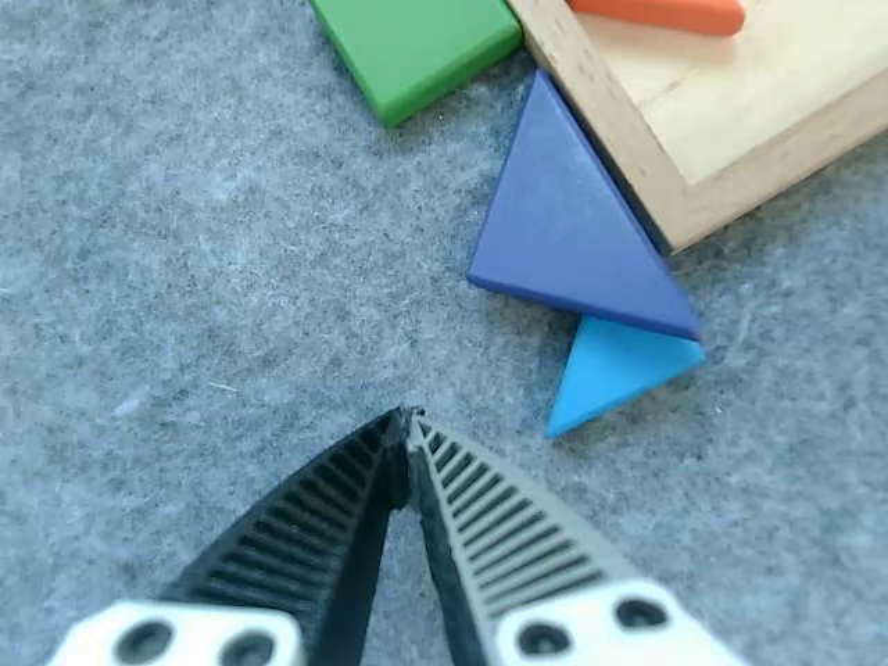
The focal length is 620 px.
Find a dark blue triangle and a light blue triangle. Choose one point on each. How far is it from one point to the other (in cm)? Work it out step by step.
Dark blue triangle: pixel (569, 229), depth: about 12.1 cm
Light blue triangle: pixel (611, 366), depth: about 12.2 cm
Gap in the image plane: about 2.8 cm
Depth gap = 12.2 - 12.1 = 0.1 cm
Total distance = sqrt(gap in the image plane^2 + depth gap^2) = sqrt(2.8^2 + 0.1^2) = 2.8 cm
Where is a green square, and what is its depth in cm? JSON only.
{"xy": [418, 42], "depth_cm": 13.4}
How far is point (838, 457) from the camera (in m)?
0.123
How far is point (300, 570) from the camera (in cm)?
8.6
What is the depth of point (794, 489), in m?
0.123
